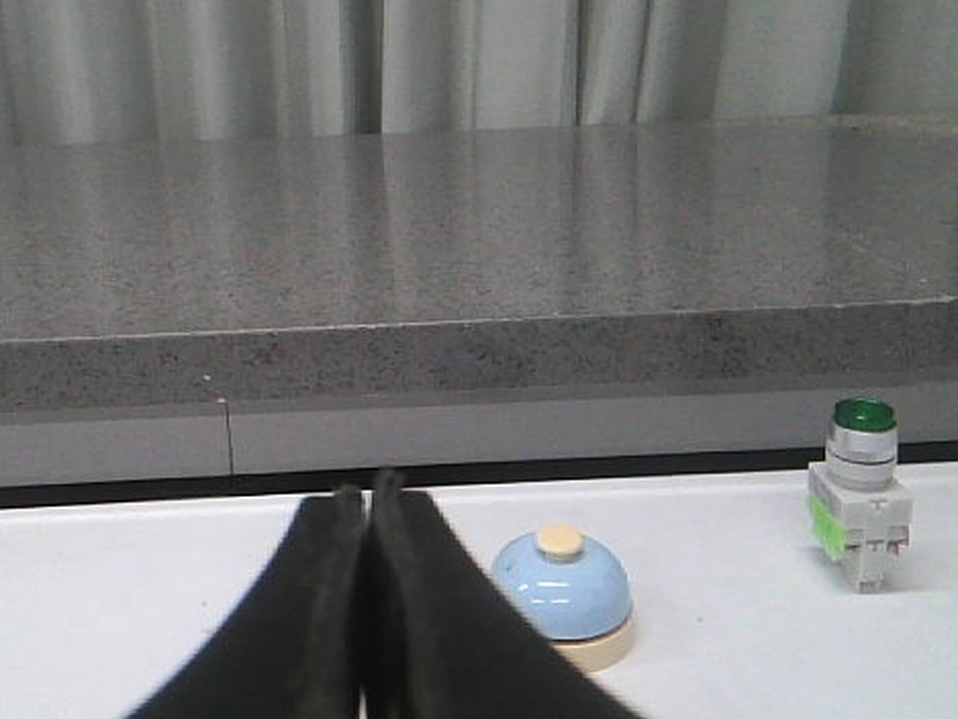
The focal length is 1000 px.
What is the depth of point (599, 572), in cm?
41.3
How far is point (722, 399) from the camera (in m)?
0.546
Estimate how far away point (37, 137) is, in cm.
113.9
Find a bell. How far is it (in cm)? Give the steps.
Pixel: (562, 595)
Edges: (519, 535), (618, 635)
Size in pixels = √((618 − 519)² + (635 − 535)²) = 141 px
Physical size ≈ 5.6 cm
Depth = focal length × physical size ÷ size in pixels = 1000 × 5.6 ÷ 141 = 39.7 cm
